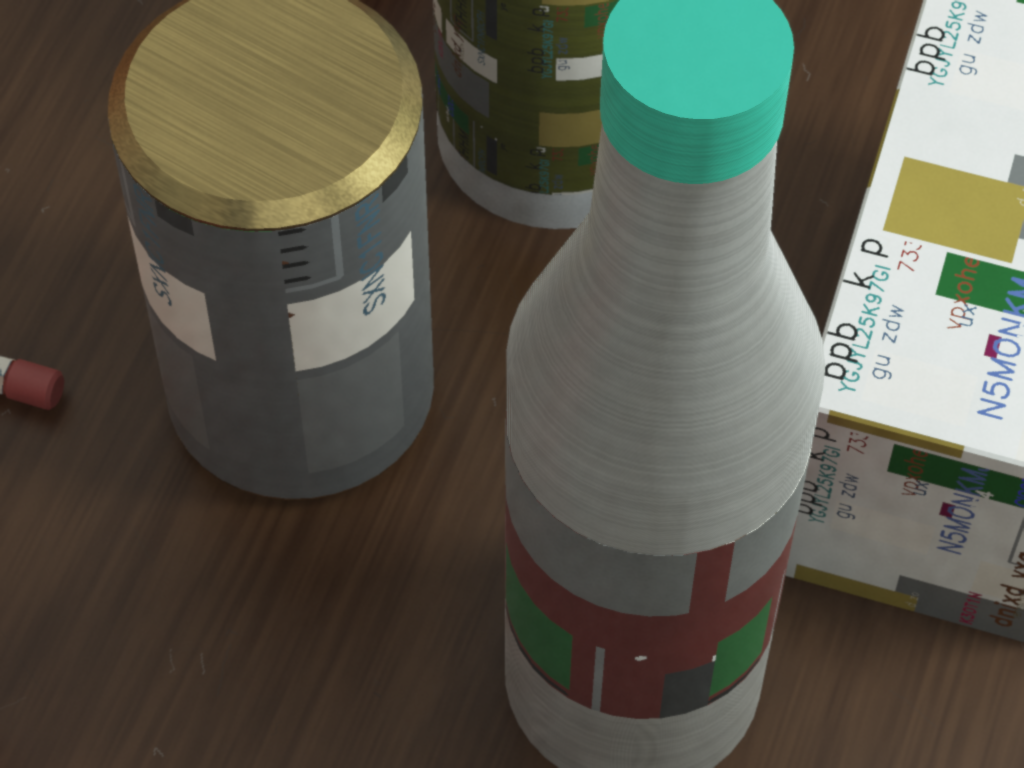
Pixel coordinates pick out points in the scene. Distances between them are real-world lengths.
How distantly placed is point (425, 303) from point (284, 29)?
0.079m

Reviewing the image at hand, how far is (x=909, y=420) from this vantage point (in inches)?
21.62

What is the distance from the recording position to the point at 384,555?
61.9 cm

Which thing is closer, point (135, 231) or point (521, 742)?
point (135, 231)

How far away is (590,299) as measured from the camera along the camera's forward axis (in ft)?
1.484

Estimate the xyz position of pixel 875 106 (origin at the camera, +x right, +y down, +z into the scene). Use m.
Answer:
(0.097, -0.074, 0.691)

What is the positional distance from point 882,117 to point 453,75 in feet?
0.407

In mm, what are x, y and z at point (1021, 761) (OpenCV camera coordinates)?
(117, 87, 592)

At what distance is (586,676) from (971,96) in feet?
0.541

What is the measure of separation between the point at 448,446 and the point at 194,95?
133 millimetres

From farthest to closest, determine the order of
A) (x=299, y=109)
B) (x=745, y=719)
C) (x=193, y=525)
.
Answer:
(x=193, y=525) > (x=745, y=719) > (x=299, y=109)

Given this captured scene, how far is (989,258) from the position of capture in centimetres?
57.1

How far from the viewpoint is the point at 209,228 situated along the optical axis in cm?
52.8

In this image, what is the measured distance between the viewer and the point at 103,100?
690mm

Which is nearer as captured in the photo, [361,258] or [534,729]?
[361,258]

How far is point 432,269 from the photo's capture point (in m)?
0.662

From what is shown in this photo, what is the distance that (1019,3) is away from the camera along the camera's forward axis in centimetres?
60.9
